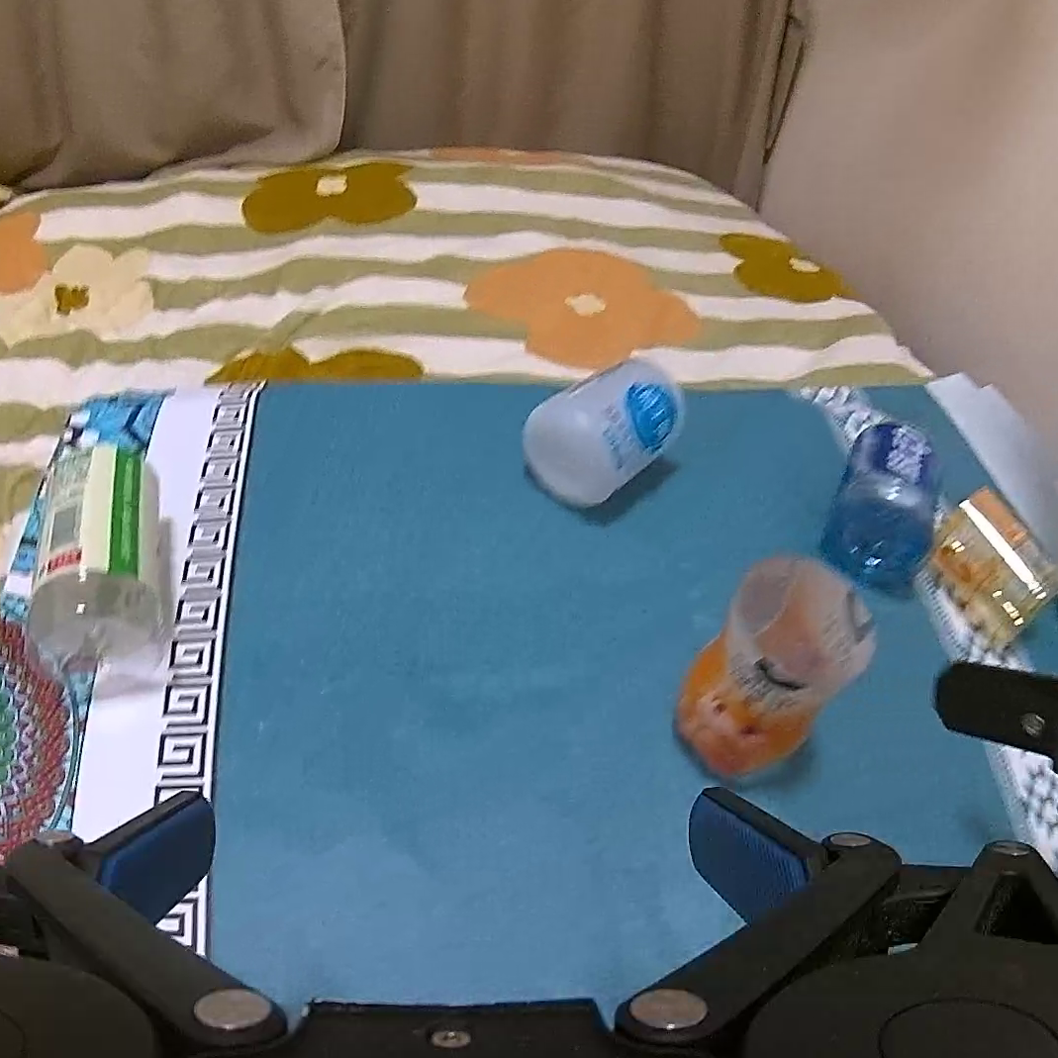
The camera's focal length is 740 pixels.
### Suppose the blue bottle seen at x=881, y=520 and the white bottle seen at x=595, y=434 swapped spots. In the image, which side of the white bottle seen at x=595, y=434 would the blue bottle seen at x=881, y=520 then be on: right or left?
left

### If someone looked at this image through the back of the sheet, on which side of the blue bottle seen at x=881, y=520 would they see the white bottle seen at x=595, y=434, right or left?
right

